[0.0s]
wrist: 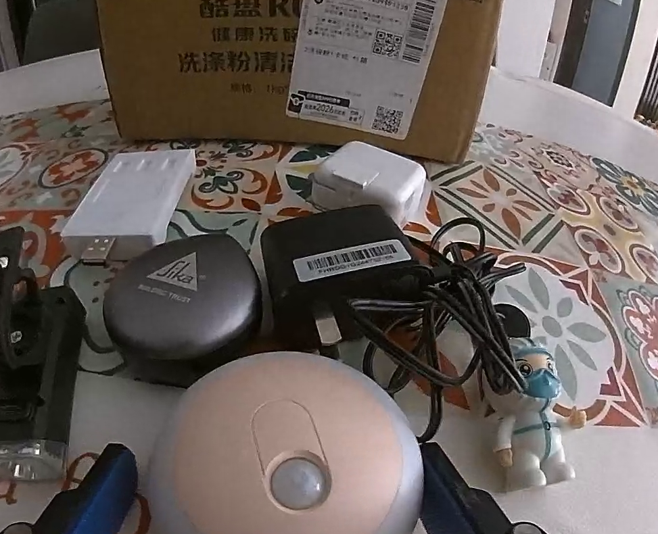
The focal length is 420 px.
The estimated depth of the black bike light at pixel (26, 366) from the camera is 9.9 centimeters.
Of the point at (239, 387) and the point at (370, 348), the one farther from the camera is the point at (370, 348).
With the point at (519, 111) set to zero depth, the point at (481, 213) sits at -17.9 centimeters.
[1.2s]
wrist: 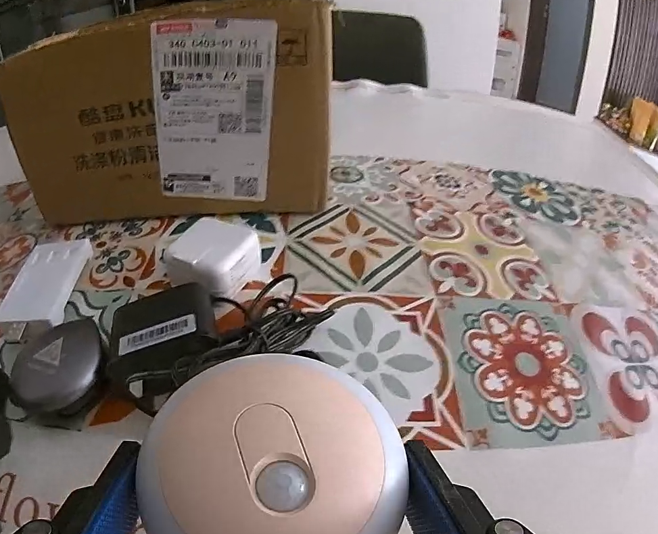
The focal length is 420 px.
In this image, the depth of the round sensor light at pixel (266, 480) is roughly 7.8 centimeters.
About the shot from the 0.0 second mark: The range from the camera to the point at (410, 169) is 19.5 centimeters.
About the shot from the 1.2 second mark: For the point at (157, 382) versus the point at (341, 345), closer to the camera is the point at (157, 382).
